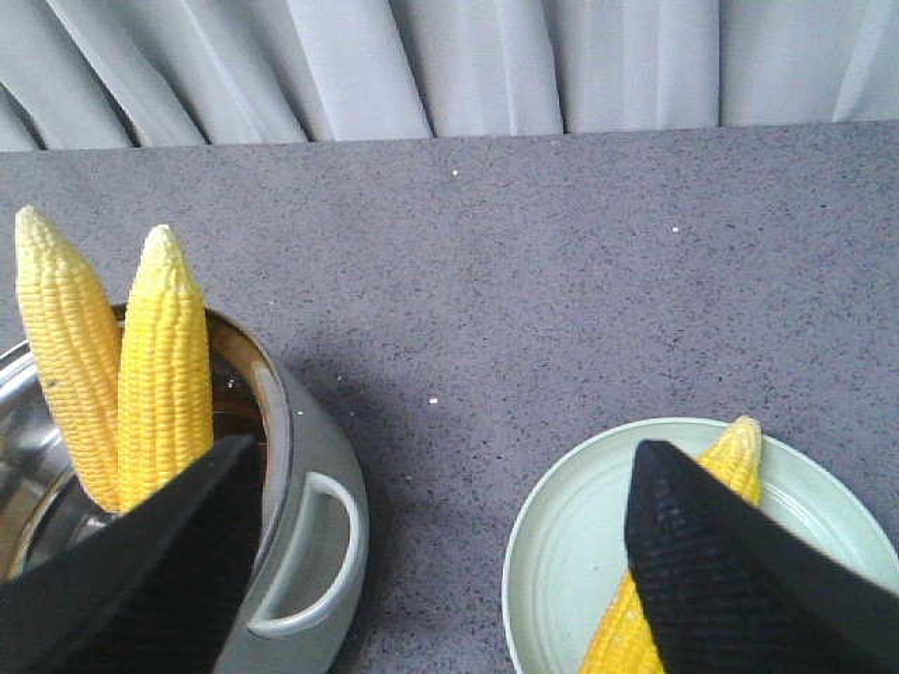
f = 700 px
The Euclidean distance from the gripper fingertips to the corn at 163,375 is 27.1 cm.
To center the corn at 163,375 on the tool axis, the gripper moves 14.0 cm to the left and 8.3 cm down.
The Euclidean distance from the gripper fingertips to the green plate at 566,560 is 29.8 cm.
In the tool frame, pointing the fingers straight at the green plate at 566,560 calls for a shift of 6.8 cm to the right and 19.7 cm down.
